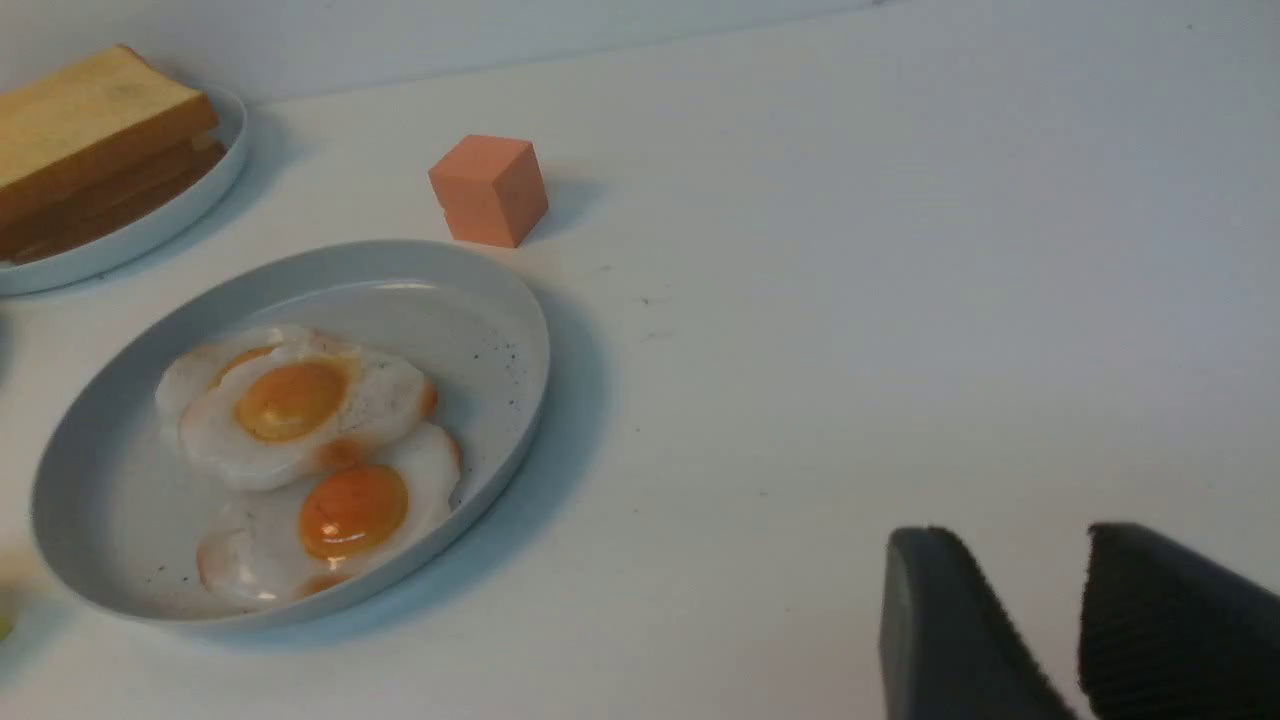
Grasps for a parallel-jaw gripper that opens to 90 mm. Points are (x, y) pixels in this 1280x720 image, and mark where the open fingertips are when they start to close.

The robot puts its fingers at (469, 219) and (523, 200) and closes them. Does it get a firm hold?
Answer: No

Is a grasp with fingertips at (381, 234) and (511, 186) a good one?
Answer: No

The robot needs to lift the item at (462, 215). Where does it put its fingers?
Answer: [[430, 234], [560, 185]]

